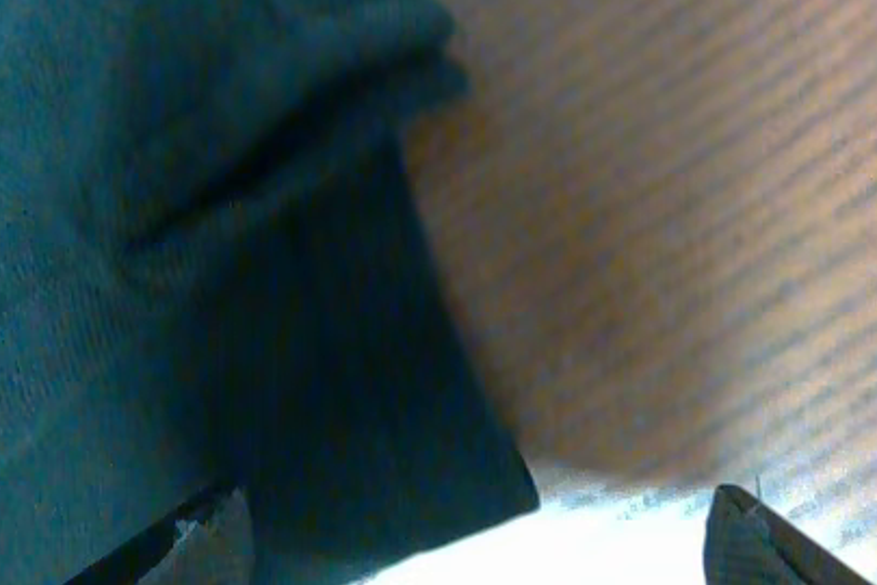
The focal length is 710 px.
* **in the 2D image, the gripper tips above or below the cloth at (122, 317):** below
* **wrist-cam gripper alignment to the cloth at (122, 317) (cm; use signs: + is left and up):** [+6.0, +1.7]
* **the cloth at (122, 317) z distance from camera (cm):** 11.8
